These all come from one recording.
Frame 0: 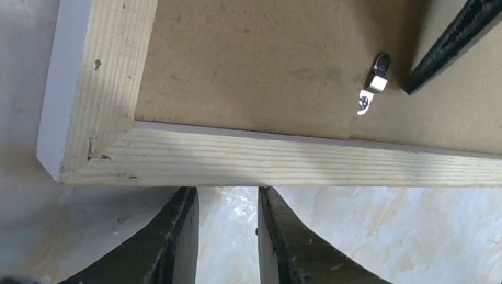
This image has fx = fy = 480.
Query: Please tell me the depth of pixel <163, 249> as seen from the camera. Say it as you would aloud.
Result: Ninety-two millimetres.
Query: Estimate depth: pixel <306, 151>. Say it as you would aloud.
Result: One hundred fifty millimetres.
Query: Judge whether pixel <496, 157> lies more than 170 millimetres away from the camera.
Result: Yes.
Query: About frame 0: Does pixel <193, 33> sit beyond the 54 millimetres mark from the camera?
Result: Yes.
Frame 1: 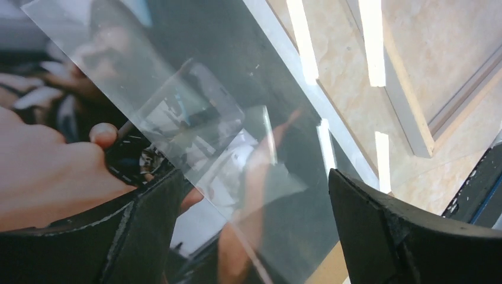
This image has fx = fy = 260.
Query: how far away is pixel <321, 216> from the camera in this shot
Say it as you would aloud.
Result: Two hundred seventy-six millimetres.
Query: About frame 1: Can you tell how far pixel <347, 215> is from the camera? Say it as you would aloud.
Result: One hundred eighteen millimetres.
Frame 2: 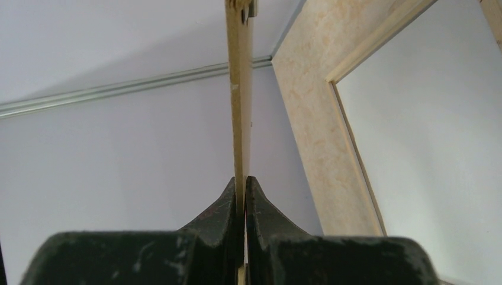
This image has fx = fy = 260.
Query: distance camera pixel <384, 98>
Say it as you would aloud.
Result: Four hundred fifty millimetres.
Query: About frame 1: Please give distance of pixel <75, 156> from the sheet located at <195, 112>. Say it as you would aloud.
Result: Ninety-one millimetres.
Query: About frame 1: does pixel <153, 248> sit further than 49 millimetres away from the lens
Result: Yes.
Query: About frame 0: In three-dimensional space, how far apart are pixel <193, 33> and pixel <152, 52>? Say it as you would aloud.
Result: Twelve millimetres.
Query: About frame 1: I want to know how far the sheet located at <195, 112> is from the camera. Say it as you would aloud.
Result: Two hundred nine millimetres.
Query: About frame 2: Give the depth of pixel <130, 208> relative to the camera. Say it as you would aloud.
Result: Seven hundred ninety-six millimetres.
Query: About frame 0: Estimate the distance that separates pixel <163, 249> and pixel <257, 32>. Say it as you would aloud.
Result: Sixty-nine millimetres.
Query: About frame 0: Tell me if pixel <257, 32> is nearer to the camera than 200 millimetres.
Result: Yes.
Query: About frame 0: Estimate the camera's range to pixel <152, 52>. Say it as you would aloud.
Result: One hundred sixteen millimetres.
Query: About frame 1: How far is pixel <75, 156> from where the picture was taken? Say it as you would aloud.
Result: One hundred eighty millimetres.
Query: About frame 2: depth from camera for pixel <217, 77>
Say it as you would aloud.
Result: Nine hundred twelve millimetres.
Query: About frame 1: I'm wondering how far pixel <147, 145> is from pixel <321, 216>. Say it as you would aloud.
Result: One hundred ninety millimetres.
